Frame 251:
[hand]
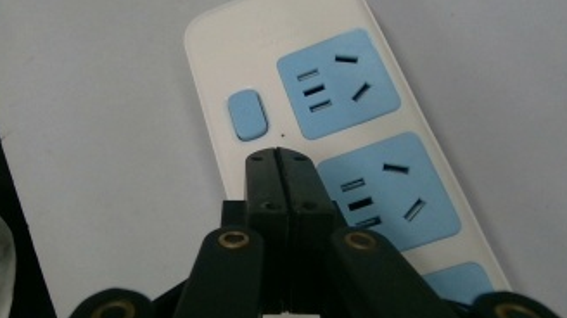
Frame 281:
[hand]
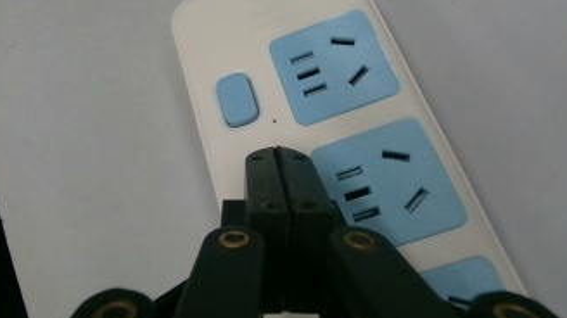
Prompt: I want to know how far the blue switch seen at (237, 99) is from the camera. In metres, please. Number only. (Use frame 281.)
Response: 0.125

